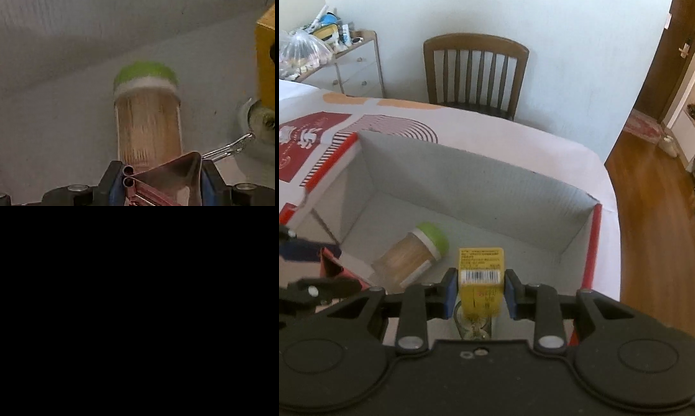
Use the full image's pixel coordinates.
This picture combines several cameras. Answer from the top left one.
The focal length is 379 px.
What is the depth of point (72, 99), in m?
0.29
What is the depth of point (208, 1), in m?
0.31
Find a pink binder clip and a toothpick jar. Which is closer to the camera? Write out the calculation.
Pink binder clip: pixel (171, 186), depth ≈ 13.9 cm
Toothpick jar: pixel (147, 112), depth ≈ 23.9 cm
Comparison: 13.9 < 23.9
Answer: pink binder clip
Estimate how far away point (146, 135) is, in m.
0.23
